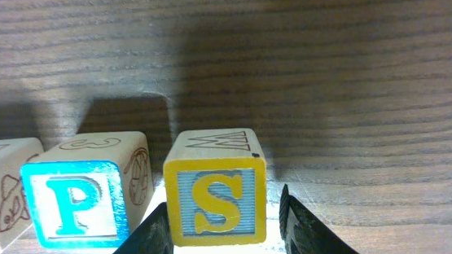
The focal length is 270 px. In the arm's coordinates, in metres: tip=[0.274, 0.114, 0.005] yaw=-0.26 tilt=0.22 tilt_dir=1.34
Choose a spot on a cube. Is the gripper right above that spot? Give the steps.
Cube: pixel (216, 160)
Where the gripper would land: (220, 223)
Offset right in the image ≈ -0.002 m
Offset up in the image ≈ 0.030 m
Image right, in the arm's axes = (cos(yaw), sin(yaw)) = (cos(-0.26), sin(-0.26)) = (0.966, -0.257)
Image up, in the arm's axes = (-sin(yaw), cos(yaw)) = (0.257, 0.966)
Move = offset right × image right + offset up × image up = -0.002 × (0.966, -0.257) + 0.030 × (0.257, 0.966) = (0.006, 0.029) m
New position = tip + move = (0.274, 0.114) + (0.006, 0.029) = (0.280, 0.143) m
Distance to move = √(0.006² + 0.029²) = 0.030 m
Lined up (within 0.02 m)? 0.030 ≥ 0.02, so no
